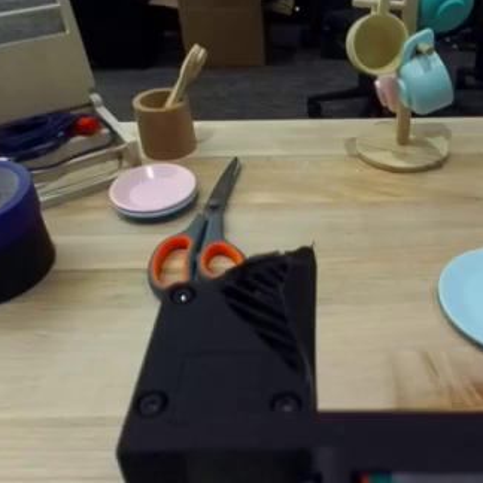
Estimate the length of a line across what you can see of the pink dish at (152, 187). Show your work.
Actual size ≈ 7.9 cm
Edges: (109, 191), (195, 184)
Size in the image = √((195 − 109)² + (191 − 184)²) = 86 px
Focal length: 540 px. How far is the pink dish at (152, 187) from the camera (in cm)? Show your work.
Depth = focal length × actual size / size in the image = 540 × 7.9 / 86 = 49.6 cm
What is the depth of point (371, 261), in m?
0.448
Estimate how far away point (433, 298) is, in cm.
41.4
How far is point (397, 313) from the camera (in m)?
0.401
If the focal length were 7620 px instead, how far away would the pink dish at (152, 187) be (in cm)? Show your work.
Depth = focal length × actual size / size in the image = 7620 × 7.9 / 86 = 700.0 cm
